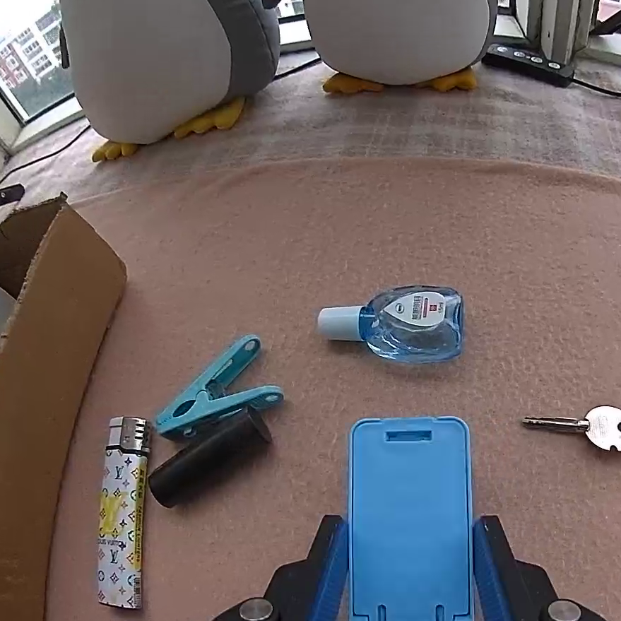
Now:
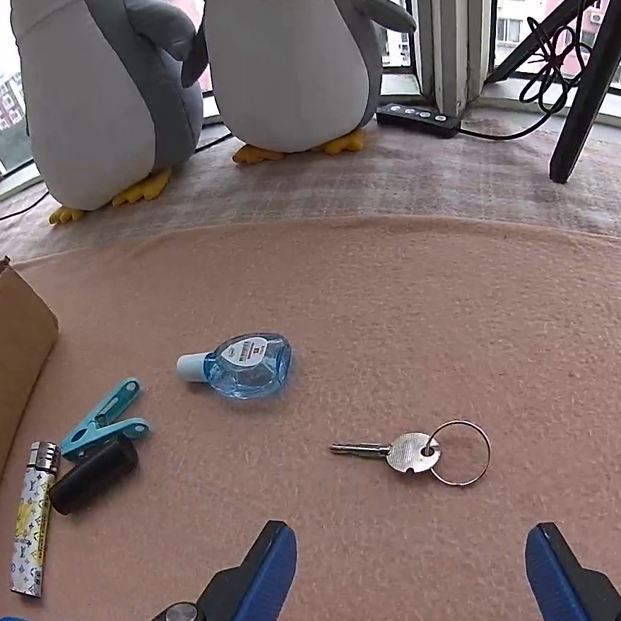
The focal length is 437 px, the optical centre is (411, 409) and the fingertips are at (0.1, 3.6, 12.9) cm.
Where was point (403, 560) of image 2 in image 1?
[603, 541]
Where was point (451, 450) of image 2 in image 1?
out of view
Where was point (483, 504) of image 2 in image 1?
out of view
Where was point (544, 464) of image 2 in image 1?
out of view
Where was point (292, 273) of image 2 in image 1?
[436, 217]
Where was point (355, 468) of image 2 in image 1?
[551, 444]
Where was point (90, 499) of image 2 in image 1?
[207, 487]
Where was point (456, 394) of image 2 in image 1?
out of view
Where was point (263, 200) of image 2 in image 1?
[374, 133]
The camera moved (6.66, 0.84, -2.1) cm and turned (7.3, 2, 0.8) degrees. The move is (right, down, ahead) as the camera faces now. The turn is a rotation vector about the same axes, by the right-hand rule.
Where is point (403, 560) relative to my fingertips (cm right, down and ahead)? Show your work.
In image 1: (603, 541)
Lens distortion: too large to triangulate
Depth by eye ≈ 15.6 cm
Right of the camera ≈ -0.3 cm
Down from the camera ≈ 5.6 cm
Offset = (right, down, depth) − fingertips = (-0.3, 5.6, 15.6) − (0.1, 3.6, 12.9) = (-0.4, 2.0, 2.7) cm
Would the fingertips close on that exact spot? no
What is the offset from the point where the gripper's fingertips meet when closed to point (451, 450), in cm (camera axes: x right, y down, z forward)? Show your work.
In image 1: out of view, so can't triangulate
Depth by eye ≈ 17.4 cm
Right of the camera = (x − centre x) × depth ÷ focal length = (451 − 411) × 17.4 ÷ 437 = 1.6 cm
Down from the camera = (y − centre y) × depth ÷ focal length = (450 − 409) × 17.4 ÷ 437 = 1.6 cm
Offset = (right, down, depth) − fingertips = (1.6, 1.6, 17.4) − (0.1, 3.6, 12.9) = (1.5, -2.0, 4.5) cm
Would the fingertips close on that exact spot? no
